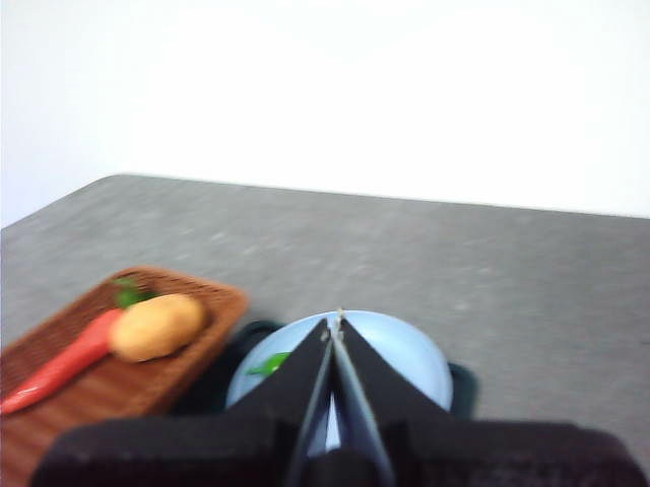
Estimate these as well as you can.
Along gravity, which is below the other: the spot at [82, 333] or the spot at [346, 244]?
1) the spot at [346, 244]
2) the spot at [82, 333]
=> 1
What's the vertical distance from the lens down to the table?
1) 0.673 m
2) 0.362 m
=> 2
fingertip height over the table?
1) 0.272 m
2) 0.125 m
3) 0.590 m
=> 1
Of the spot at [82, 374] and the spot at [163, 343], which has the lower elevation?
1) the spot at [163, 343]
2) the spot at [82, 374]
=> 2
